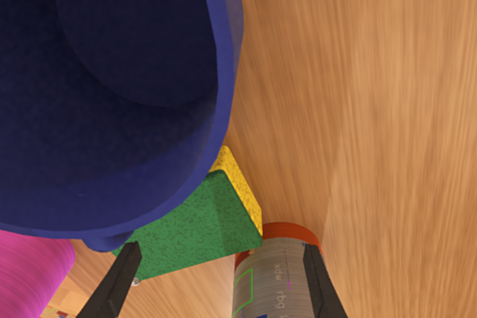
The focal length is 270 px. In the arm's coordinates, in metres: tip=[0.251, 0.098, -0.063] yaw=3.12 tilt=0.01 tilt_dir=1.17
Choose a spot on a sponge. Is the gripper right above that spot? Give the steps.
Sponge: at (202, 224)
Going straight down, the gripper lands at: (226, 209)
Error right in the image ≈ -0.014 m
Error up in the image ≈ -0.012 m
Image right, in the arm's axes = (cos(yaw), sin(yaw)) = (cos(3.12), sin(3.12)) = (-1.000, 0.022)
Image up, in the arm's axes = (-sin(yaw), cos(yaw)) = (-0.022, -1.000)
Move = error right × image right + error up × image up = -0.014 × (-1.000, 0.022) + (-0.012) × (-0.022, -1.000) = (0.014, 0.012) m
Goal = tip + move = (0.251, 0.098) + (0.014, 0.012) = (0.265, 0.110) m
Distance to move = √(0.014² + 0.012²) = 0.018 m
Lined up (within 0.02 m)? 0.018 < 0.02, so yes
